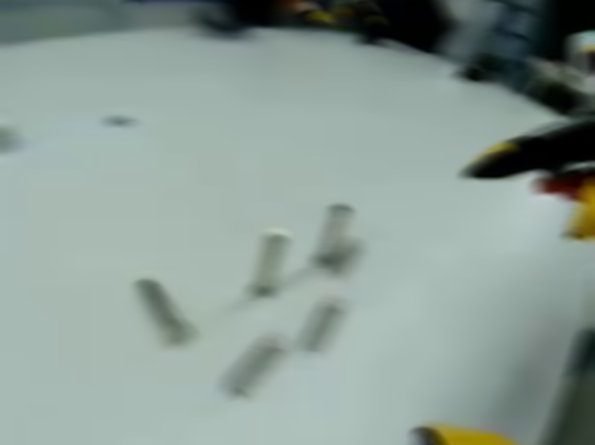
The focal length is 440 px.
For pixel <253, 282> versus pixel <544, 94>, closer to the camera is pixel <253, 282>.
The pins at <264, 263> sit 323 millimeters from the camera.
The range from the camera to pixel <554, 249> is 536 millimeters.
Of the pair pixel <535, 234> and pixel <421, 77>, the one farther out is pixel <421, 77>.
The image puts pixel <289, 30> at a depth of 1494 millimeters.
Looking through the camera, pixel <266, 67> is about 940 millimeters away.
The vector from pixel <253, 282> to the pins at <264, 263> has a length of 27 millimeters.
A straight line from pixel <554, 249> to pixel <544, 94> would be 5346 millimeters long.
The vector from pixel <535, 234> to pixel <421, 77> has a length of 851 millimeters.
